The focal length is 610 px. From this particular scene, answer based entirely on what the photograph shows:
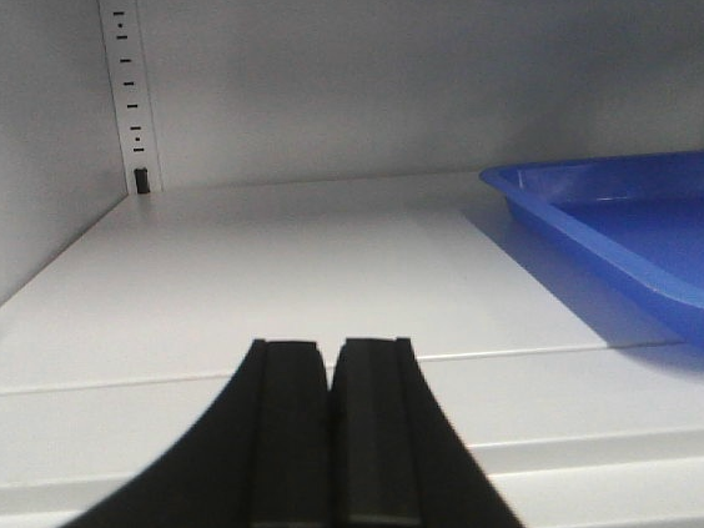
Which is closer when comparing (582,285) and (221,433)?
(221,433)

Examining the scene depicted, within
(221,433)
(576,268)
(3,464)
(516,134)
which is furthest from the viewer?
(516,134)

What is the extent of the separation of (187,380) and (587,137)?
0.481m

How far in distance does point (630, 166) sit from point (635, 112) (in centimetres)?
17.7

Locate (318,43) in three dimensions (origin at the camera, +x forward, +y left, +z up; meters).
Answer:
(0.535, 0.029, 0.197)

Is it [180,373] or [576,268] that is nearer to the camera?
[180,373]

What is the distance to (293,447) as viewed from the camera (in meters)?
0.088

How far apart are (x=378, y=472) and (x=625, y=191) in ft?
1.352

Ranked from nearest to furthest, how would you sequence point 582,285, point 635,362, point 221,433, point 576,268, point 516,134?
point 221,433 < point 635,362 < point 582,285 < point 576,268 < point 516,134

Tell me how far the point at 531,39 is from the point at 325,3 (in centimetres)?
18.9

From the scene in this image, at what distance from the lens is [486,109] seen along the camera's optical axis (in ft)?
1.868

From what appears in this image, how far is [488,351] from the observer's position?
25.1cm

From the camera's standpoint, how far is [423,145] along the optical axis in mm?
574

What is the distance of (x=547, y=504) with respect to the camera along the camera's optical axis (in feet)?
0.577

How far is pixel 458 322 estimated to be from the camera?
0.908ft

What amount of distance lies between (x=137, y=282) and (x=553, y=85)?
42.1 centimetres

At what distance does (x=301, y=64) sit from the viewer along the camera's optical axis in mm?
540

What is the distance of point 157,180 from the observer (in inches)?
21.86

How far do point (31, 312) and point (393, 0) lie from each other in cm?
39.4

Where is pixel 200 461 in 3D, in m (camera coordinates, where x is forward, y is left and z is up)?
(0.080, 0.019, -0.025)

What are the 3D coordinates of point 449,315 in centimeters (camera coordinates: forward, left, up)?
(28.4, -4.5, -2.3)

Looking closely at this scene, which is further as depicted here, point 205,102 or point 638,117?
point 638,117

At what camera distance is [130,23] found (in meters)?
0.513
